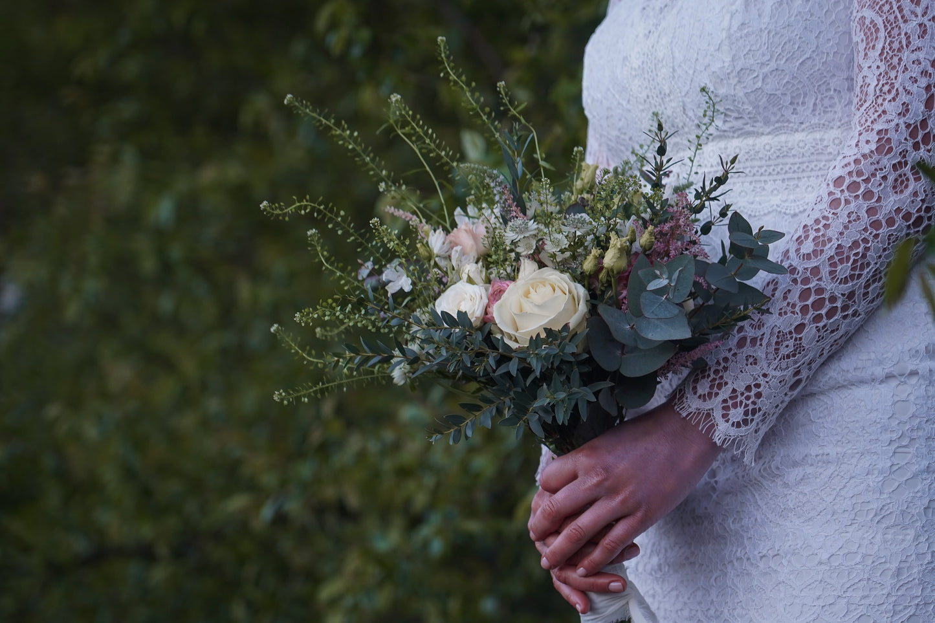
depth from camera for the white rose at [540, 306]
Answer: approximately 913 mm
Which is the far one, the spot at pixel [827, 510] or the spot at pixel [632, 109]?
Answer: the spot at pixel [632, 109]
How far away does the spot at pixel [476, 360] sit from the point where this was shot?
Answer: approximately 945 mm
